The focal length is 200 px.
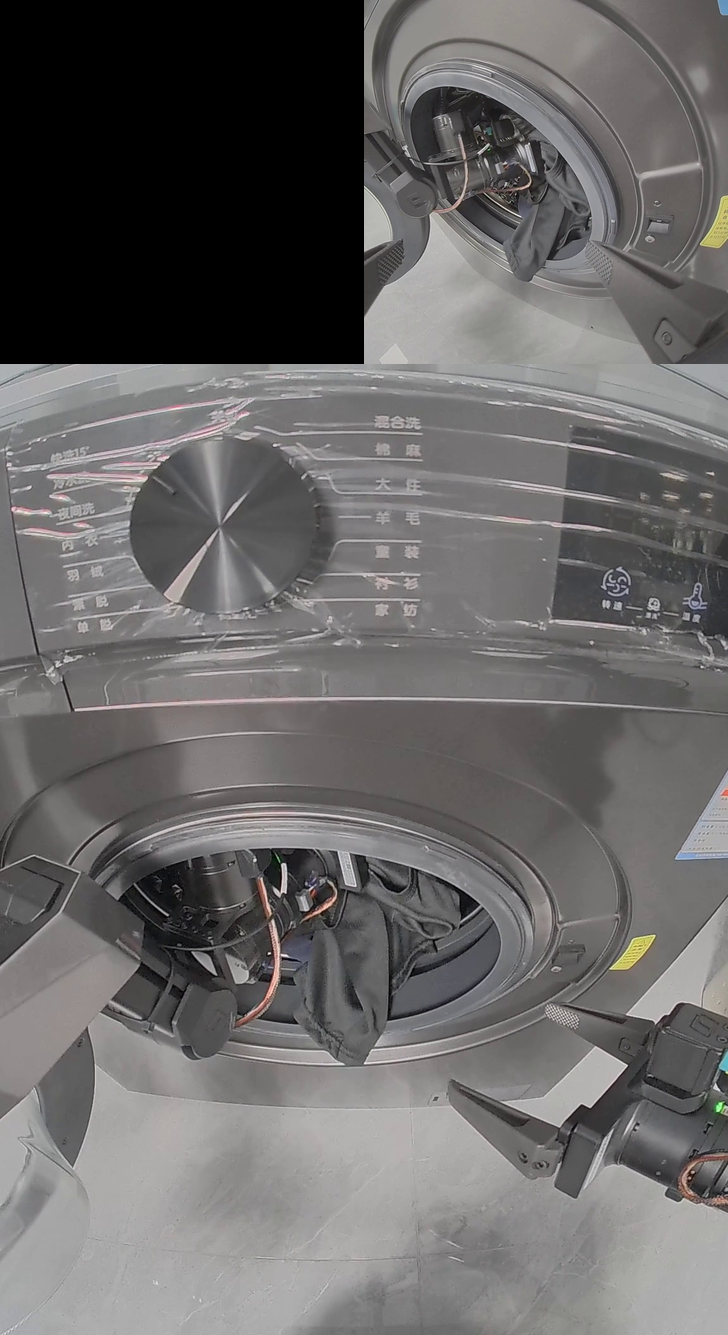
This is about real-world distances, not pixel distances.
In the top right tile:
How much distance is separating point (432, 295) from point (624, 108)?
30.64 inches

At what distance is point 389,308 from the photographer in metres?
0.520

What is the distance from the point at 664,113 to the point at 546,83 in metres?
0.074

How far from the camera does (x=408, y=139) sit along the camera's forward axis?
0.254 m

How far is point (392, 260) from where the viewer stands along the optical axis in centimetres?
7.8

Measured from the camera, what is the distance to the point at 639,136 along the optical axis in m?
0.119

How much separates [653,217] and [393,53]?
312mm

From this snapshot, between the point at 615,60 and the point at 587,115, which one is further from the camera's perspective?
the point at 587,115

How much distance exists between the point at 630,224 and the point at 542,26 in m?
0.163

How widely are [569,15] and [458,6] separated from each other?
0.083 meters

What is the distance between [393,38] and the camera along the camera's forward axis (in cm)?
13.2

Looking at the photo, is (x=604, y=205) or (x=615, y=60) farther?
(x=604, y=205)

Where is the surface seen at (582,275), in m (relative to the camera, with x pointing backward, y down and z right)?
(-0.304, 0.145, 0.060)

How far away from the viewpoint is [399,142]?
0.989ft

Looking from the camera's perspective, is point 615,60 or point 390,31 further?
point 390,31

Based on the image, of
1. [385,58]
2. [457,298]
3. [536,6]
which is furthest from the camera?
[457,298]

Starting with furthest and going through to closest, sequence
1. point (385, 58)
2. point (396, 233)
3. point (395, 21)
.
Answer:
point (396, 233) > point (385, 58) > point (395, 21)

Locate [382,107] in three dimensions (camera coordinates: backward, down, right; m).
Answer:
(-0.235, -0.118, -0.268)

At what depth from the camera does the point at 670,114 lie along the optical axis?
0.338ft

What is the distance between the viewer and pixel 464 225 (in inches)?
14.29

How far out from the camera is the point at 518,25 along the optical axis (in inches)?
3.77

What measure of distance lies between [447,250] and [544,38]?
33.15 inches

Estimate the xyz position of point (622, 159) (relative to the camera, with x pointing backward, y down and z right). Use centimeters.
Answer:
(-13.4, -1.4, 5.3)
